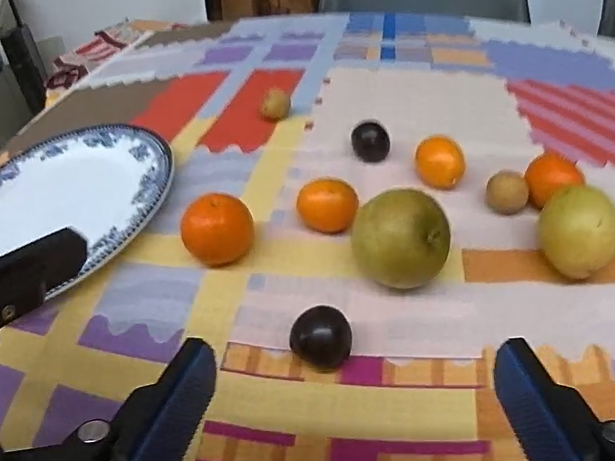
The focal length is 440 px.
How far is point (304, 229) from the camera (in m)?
0.254
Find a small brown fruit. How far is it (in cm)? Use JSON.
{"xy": [506, 191], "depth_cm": 25.0}
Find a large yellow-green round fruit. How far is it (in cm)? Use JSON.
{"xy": [401, 231], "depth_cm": 19.2}
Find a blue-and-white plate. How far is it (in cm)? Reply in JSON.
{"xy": [100, 181], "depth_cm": 29.4}
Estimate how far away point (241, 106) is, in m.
0.387
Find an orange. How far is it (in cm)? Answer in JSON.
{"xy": [217, 225], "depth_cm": 21.4}
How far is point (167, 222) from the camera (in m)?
0.261
